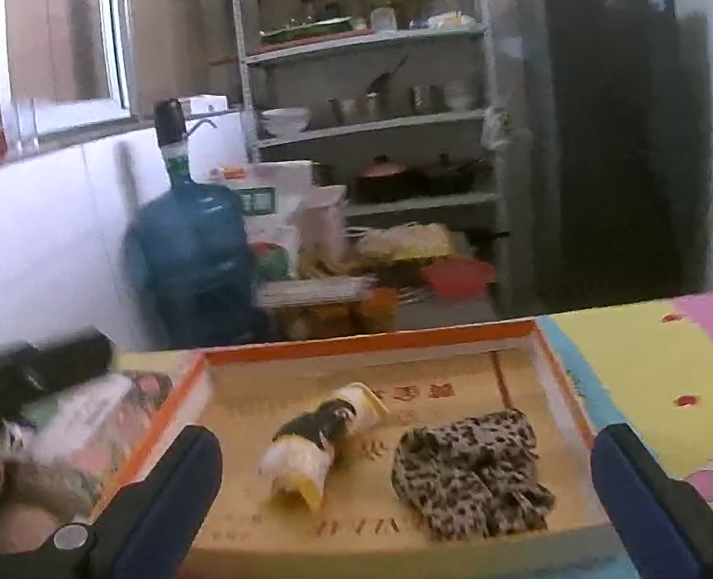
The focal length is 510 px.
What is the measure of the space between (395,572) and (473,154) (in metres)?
2.240

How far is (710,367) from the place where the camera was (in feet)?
1.120

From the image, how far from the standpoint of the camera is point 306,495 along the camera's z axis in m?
0.284

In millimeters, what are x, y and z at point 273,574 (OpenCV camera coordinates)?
(-47, 148, 233)

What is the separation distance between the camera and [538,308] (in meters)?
2.256

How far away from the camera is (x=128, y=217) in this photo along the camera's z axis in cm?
110.0

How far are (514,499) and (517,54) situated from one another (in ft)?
7.557

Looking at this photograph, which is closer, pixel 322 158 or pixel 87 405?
pixel 87 405

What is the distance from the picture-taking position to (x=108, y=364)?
16.8 centimetres

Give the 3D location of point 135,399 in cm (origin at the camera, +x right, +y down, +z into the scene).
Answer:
(-16.7, 8.2, 34.9)

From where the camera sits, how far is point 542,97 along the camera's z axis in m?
1.852

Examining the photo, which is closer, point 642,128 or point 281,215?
point 281,215

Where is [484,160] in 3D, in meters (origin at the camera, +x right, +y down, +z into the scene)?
(0.540, -0.552, 2.066)

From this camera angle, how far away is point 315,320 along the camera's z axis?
3.755 feet

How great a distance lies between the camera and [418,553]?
8.45 inches

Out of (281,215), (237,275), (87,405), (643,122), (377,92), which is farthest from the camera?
(377,92)

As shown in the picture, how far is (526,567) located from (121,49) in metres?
1.463

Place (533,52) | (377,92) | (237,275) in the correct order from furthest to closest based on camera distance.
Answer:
(377,92), (533,52), (237,275)

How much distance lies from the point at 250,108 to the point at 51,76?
1074 mm

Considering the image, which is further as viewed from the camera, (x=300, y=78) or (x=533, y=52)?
(x=300, y=78)

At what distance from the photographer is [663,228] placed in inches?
72.29

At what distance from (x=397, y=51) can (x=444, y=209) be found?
76.7 centimetres

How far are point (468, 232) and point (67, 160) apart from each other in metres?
1.627
